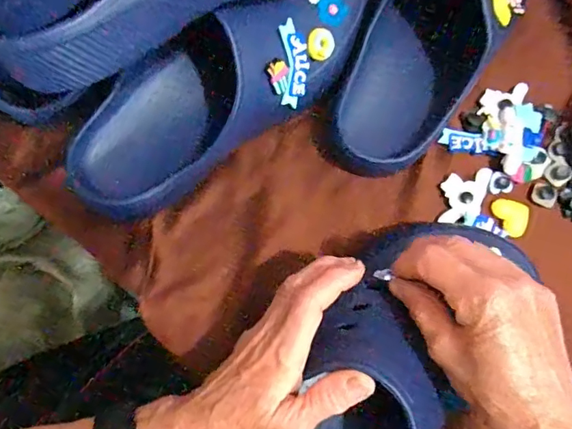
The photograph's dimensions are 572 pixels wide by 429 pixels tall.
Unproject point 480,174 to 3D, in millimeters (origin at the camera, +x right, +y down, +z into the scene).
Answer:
(162, -34, 417)

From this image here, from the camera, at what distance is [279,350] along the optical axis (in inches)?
11.52

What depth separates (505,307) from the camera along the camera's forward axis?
25.7 centimetres

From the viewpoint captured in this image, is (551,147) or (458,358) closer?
(458,358)

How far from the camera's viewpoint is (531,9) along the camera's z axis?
44.8cm

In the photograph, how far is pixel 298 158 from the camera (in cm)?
41.3

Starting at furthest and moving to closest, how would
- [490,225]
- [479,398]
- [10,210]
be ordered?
[10,210], [490,225], [479,398]

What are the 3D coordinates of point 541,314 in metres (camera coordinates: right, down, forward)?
(0.136, 0.053, 0.269)

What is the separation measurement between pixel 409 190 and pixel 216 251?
170 mm

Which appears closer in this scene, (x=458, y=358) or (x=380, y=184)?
(x=458, y=358)

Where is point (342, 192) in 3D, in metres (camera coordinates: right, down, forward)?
(0.046, -0.019, 0.411)

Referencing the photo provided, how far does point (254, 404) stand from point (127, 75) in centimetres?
25.9

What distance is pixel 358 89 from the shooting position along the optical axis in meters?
0.402

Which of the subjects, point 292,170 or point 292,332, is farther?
point 292,170

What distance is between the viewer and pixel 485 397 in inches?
10.24

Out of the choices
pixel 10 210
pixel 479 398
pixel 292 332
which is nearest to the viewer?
pixel 479 398

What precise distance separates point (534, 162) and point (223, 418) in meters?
0.323

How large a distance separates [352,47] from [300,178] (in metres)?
0.115

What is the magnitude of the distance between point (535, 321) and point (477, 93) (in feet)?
0.778

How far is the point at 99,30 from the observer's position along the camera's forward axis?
0.278 meters

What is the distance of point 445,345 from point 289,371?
0.091m

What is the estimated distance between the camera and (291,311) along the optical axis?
0.299 metres

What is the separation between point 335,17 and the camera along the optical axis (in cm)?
39.2
